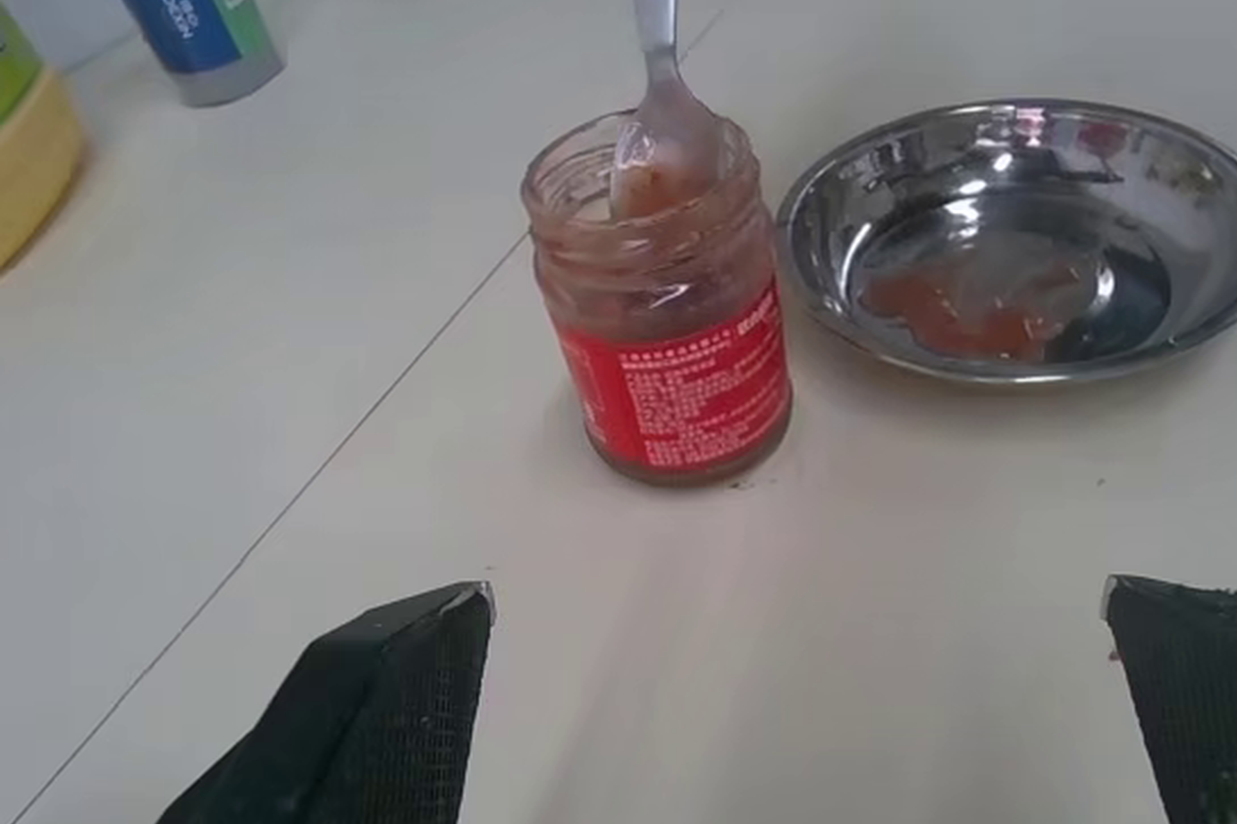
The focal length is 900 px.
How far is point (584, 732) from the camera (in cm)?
20.0
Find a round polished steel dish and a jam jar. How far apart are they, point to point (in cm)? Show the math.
Round polished steel dish: at (1002, 241), depth ≈ 29.1 cm
Jam jar: at (663, 307), depth ≈ 19.9 cm
Offset in the image plane ≈ 11.3 cm
Depth offset = 29.1 − 19.9 = 9.2 cm
Distance = √(offset in the image plane² + depth offset²) = √(11.3² + 9.2²) = 14.6 cm
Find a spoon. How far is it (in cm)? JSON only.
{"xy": [668, 148], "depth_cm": 19.9}
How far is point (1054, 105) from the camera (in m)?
0.293
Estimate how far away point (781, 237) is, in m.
0.275
